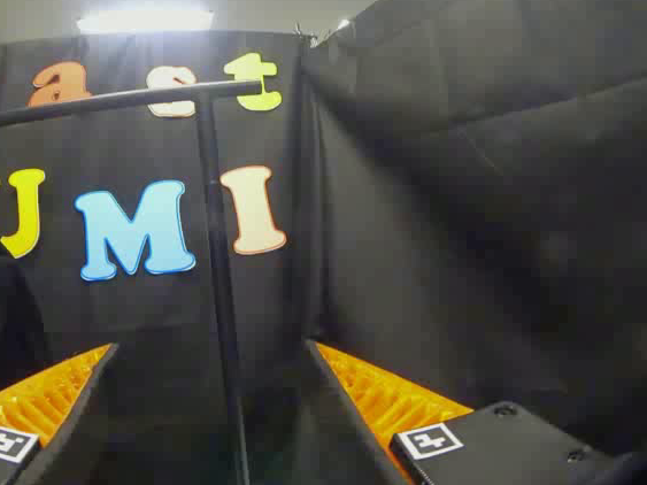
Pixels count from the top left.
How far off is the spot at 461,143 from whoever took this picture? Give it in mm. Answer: 699 millimeters
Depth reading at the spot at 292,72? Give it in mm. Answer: 1199 millimeters
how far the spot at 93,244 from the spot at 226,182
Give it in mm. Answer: 431 millimeters
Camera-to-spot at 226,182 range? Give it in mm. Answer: 1005 millimeters
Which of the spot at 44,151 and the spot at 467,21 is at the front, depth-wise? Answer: The spot at 467,21
